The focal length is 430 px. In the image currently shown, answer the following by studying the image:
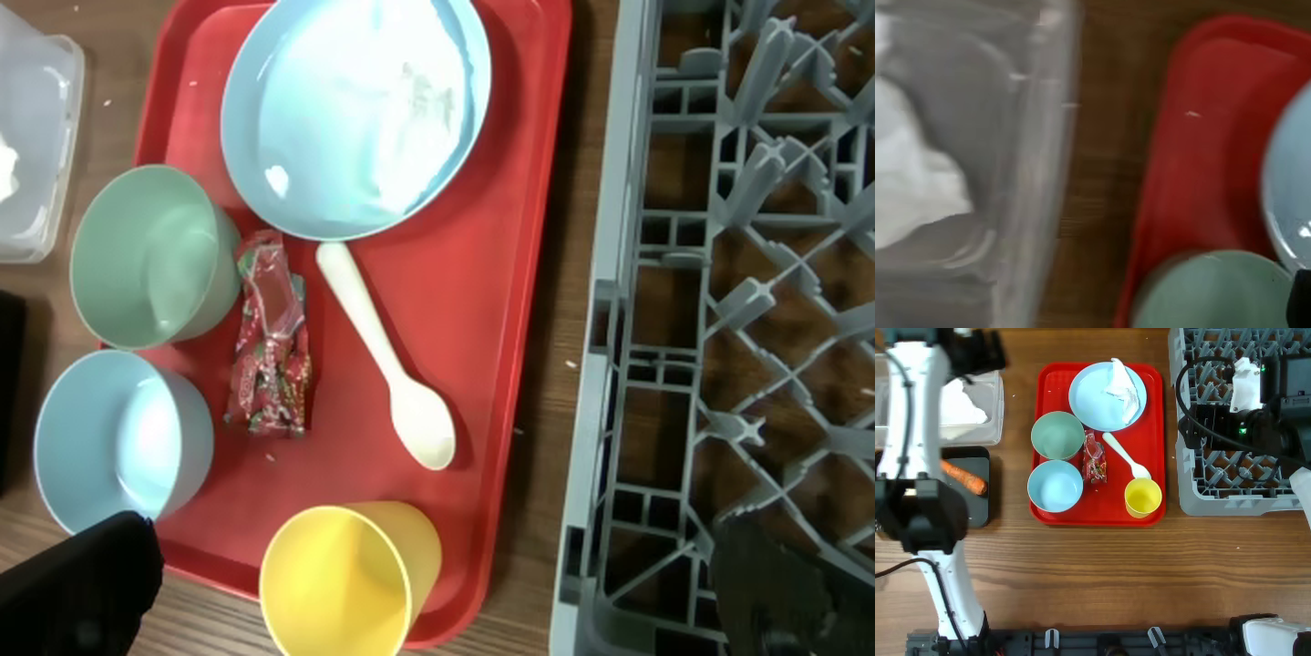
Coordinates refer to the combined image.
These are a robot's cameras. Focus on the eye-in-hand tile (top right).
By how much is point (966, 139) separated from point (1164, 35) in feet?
0.501

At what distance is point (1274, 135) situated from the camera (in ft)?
1.022

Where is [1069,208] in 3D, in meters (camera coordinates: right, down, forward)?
(-0.016, 0.030, 0.298)

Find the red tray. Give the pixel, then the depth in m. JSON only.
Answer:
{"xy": [1190, 137], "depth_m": 0.306}

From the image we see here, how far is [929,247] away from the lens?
0.910 feet

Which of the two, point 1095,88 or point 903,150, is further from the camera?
point 1095,88

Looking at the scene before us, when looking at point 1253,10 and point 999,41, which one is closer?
point 999,41

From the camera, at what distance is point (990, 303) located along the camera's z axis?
29.4 cm

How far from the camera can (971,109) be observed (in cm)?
27.4

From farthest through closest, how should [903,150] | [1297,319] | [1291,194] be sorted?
1. [1291,194]
2. [903,150]
3. [1297,319]

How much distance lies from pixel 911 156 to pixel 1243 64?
0.236m

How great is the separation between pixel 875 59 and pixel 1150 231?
0.212 meters

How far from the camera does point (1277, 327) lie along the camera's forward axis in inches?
12.19

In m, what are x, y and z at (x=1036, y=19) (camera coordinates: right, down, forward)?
(-0.036, -0.093, 0.272)

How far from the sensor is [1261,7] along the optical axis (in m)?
0.310

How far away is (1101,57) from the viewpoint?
0.961 feet

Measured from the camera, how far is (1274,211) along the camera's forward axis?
0.318 m

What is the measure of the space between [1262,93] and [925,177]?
24.0 centimetres
